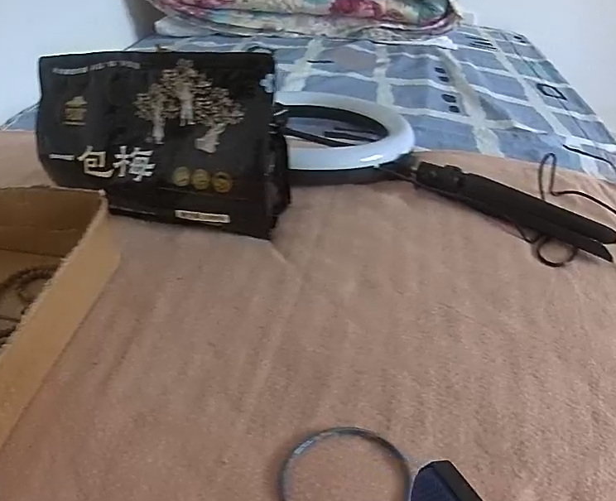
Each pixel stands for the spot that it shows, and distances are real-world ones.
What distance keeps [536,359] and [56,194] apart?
1.239 feet

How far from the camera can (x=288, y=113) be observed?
0.652 m

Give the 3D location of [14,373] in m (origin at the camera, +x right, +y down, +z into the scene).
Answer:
(-0.163, 0.068, 0.245)

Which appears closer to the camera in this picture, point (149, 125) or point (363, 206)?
point (149, 125)

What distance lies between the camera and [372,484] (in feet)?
0.813

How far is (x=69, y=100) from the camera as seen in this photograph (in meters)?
0.417

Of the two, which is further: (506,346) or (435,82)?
(435,82)

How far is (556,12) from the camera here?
134.4 cm

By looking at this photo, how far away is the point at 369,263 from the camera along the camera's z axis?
0.403 metres

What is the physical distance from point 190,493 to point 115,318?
5.97 inches

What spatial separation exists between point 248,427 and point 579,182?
18.85 inches

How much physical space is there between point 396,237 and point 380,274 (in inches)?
2.14

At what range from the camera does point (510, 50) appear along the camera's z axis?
1.156m

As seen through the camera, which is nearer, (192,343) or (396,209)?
(192,343)

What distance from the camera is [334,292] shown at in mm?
373

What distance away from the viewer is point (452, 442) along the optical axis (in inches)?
10.70

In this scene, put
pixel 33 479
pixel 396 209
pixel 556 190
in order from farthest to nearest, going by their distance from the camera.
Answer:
pixel 556 190 > pixel 396 209 > pixel 33 479

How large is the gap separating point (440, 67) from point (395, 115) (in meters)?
0.409

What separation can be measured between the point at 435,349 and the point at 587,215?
280mm

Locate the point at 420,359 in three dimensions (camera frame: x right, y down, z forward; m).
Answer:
(0.075, 0.068, 0.322)

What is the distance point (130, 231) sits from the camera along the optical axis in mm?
429

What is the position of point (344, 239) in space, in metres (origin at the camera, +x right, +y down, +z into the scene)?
(0.031, -0.009, 0.428)

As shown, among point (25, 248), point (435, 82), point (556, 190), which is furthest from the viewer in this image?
point (435, 82)
